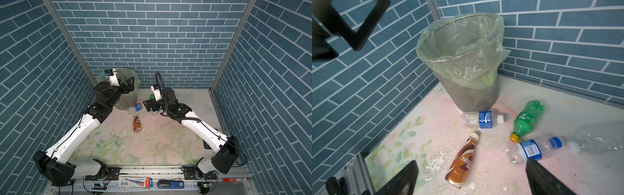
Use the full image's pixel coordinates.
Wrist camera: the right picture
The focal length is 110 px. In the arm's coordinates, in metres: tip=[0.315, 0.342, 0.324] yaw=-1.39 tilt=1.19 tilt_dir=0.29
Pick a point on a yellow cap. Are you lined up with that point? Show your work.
Yellow cap: pixel (514, 137)
Where the gripper would land if lowered straight down: (498, 191)
Error right in the picture ~ 0.076 m
Error up in the picture ~ 0.124 m
Picture right, in the arm's axes = (cos(yaw), sin(yaw)) = (cos(-1.39), sin(-1.39)) = (0.180, -0.984)
Picture up, in the arm's axes = (-sin(yaw), cos(yaw)) = (0.984, 0.180)
Move = error right * picture right + error up * picture up = 0.076 * (0.180, -0.984) + 0.124 * (0.984, 0.180) = (0.136, -0.052) m
New position = tip + move = (0.315, 0.342) + (0.136, -0.052) = (0.451, 0.290) m
Distance to move = sqrt(0.136**2 + (-0.052)**2) = 0.146 m
Lined up (within 0.02 m)? 0.146 >= 0.02, so no
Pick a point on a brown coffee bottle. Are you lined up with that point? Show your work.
Brown coffee bottle: pixel (462, 162)
Where the gripper would land if lowered straight down: (498, 191)
Error right in the picture ~ -0.095 m
Error up in the picture ~ 0.066 m
Picture right, in the arm's axes = (cos(yaw), sin(yaw)) = (cos(-1.39), sin(-1.39)) = (0.180, -0.984)
Picture up, in the arm's axes = (-sin(yaw), cos(yaw)) = (0.984, 0.180)
Move = error right * picture right + error up * picture up = -0.095 * (0.180, -0.984) + 0.066 * (0.984, 0.180) = (0.048, 0.105) m
New position = tip + move = (0.315, 0.342) + (0.048, 0.105) = (0.363, 0.447) m
Distance to move = sqrt(0.048**2 + 0.105**2) = 0.115 m
Lined up (within 0.02 m)? 0.115 >= 0.02, so no
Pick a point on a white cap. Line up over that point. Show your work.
White cap: pixel (573, 147)
Where the gripper would land if lowered straight down: (498, 191)
Error right in the picture ~ 0.228 m
Error up in the picture ~ 0.086 m
Picture right, in the arm's axes = (cos(yaw), sin(yaw)) = (cos(-1.39), sin(-1.39)) = (0.180, -0.984)
Picture up, in the arm's axes = (-sin(yaw), cos(yaw)) = (0.984, 0.180)
Move = error right * picture right + error up * picture up = 0.228 * (0.180, -0.984) + 0.086 * (0.984, 0.180) = (0.126, -0.209) m
New position = tip + move = (0.315, 0.342) + (0.126, -0.209) = (0.441, 0.133) m
Distance to move = sqrt(0.126**2 + (-0.209)**2) = 0.244 m
Already lined up (within 0.02 m)? 0.244 >= 0.02, so no
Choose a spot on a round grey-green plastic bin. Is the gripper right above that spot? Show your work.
Round grey-green plastic bin: pixel (460, 50)
Where the gripper would land if lowered straight down: (498, 191)
Error right in the picture ~ -0.026 m
Error up in the picture ~ 0.230 m
Picture right, in the arm's axes = (cos(yaw), sin(yaw)) = (cos(-1.39), sin(-1.39)) = (0.180, -0.984)
Picture up, in the arm's axes = (-sin(yaw), cos(yaw)) = (0.984, 0.180)
Move = error right * picture right + error up * picture up = -0.026 * (0.180, -0.984) + 0.230 * (0.984, 0.180) = (0.222, 0.067) m
New position = tip + move = (0.315, 0.342) + (0.222, 0.067) = (0.537, 0.409) m
Distance to move = sqrt(0.222**2 + 0.067**2) = 0.232 m
Lined up (within 0.02 m)? 0.232 >= 0.02, so no
